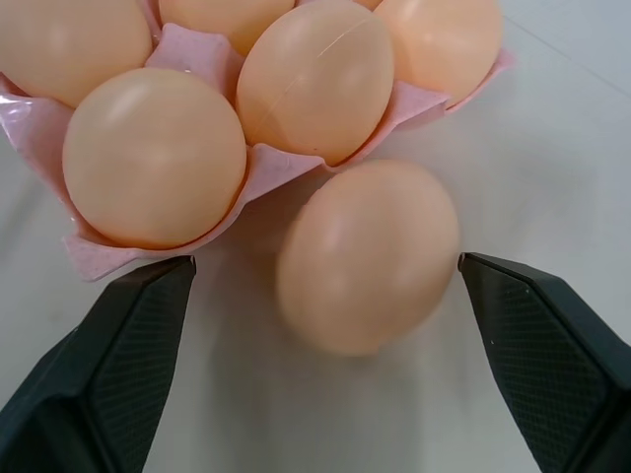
Are the camera and the point at (525, 419) separated by more than 3.1cm? Reply YES or NO.
Answer:
YES.
Is the point at (536, 417) in front of the point at (525, 211), as seen from the camera? Reply YES or NO.
Answer:
YES.
Find the distance between the point at (134, 374) and the point at (525, 211).
Answer:
~11.9cm
Of the point at (535, 442) and the point at (203, 335), which lies nearer to the camera?
Answer:
The point at (535, 442) sits closer.
Estimate the camera's range to the point at (339, 167).
Answer:
I'd say 10.4cm.
What's the camera depth reading for the point at (134, 374)?
Answer:
It's about 6.4cm away.
Estimate the true distance between the point at (535, 442) and the point at (525, 419).
Answer:
Roughly 0.4cm.
